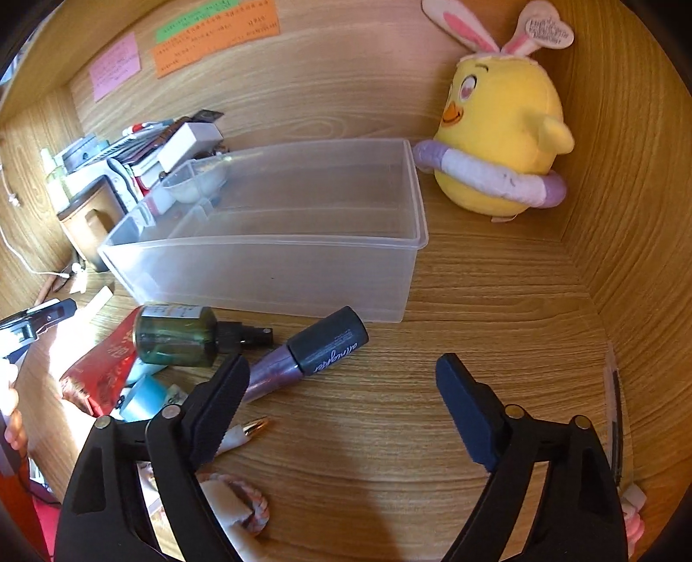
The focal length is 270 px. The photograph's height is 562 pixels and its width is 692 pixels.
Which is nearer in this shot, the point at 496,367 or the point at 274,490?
the point at 274,490

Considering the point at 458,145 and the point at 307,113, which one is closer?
the point at 458,145

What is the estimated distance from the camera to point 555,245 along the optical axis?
0.213 meters

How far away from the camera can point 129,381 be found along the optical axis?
0.144 m

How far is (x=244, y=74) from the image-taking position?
26.0 centimetres

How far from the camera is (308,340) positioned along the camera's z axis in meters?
0.149

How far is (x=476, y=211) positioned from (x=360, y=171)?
12.3 cm

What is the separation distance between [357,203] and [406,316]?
0.150 m

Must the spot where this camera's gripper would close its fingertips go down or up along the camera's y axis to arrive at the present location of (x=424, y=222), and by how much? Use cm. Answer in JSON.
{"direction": "up", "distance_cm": 7.0}

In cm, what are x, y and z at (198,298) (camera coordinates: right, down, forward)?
(-11.7, 1.0, 19.8)

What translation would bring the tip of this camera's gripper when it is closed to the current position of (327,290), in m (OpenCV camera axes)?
(-0.010, -0.034, 0.033)

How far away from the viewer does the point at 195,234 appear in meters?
0.280

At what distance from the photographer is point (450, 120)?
7.88 inches

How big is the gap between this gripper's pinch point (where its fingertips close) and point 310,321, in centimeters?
6.5

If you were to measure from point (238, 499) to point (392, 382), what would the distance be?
11.4 centimetres

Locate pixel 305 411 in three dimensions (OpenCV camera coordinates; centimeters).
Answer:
(-2.1, 7.4, 14.5)

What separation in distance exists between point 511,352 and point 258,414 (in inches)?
6.70

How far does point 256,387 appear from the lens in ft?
0.465

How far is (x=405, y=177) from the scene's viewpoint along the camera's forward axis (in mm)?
208

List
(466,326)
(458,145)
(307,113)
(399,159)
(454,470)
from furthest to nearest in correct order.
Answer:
1. (307,113)
2. (399,159)
3. (458,145)
4. (466,326)
5. (454,470)

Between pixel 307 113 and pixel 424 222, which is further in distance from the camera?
pixel 307 113

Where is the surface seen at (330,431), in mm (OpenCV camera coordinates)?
(-6, 82, 135)

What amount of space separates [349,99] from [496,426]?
36.4 cm

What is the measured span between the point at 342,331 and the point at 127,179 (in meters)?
0.369

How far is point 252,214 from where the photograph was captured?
0.293 meters

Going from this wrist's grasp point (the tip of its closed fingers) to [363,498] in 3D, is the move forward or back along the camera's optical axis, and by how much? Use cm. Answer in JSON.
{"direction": "back", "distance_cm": 2.3}

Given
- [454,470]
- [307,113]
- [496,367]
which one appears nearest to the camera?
[454,470]
